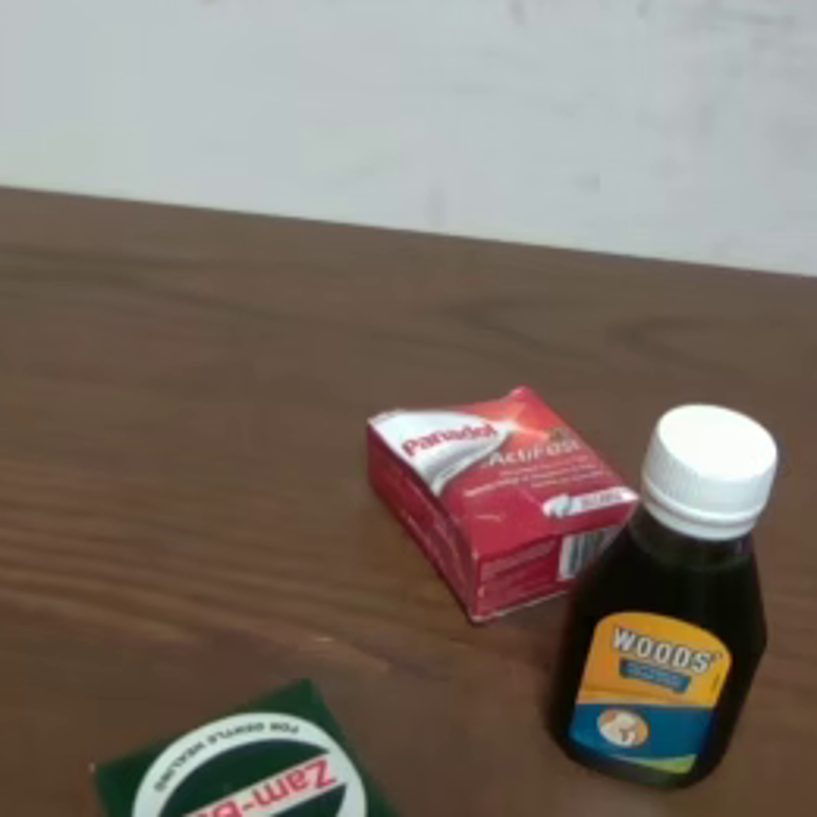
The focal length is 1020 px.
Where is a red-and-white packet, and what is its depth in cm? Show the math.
Pixel: (494, 482)
Opposite edges: (418, 543), (571, 428)
Size in pixels = √((571 − 418)² + (543 − 428)²) = 191 px
True size ≈ 7.2 cm
Depth = focal length × true size ÷ size in pixels = 1020 × 7.2 ÷ 191 = 38.5 cm
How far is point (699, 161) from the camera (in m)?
0.572
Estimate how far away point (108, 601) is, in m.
0.339
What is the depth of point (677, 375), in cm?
49.3
